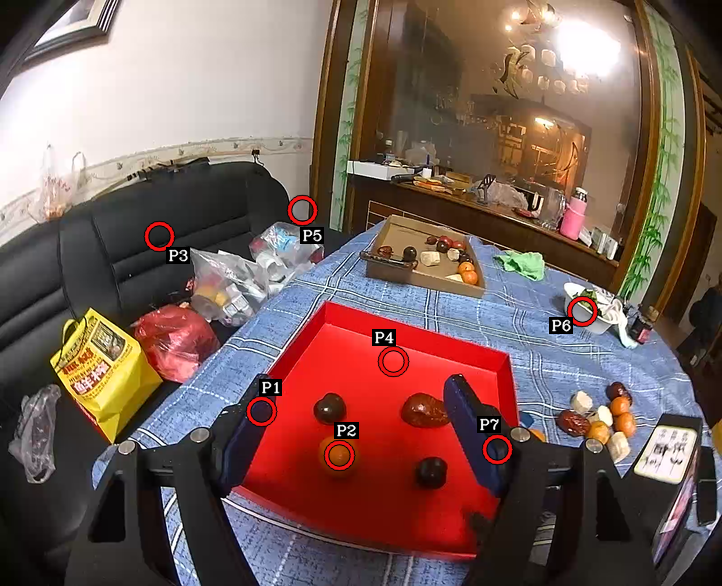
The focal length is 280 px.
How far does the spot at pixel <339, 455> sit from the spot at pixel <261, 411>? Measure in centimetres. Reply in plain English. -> Close to 10.6 centimeters.
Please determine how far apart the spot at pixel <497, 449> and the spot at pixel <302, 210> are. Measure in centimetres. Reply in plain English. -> They're about 171.1 centimeters apart.
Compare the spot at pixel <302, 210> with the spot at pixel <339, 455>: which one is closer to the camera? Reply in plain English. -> the spot at pixel <339, 455>
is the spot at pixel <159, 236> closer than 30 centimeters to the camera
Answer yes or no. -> No.
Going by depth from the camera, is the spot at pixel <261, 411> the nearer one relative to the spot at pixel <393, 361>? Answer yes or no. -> Yes.
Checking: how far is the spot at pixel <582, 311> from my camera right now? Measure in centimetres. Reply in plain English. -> Looks like 39.8 centimeters.
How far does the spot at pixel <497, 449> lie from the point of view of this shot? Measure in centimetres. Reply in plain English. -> It's roughly 6.6 centimeters from the lens.
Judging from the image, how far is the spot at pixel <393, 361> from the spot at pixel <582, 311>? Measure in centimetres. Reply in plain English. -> Looks like 39.5 centimeters.
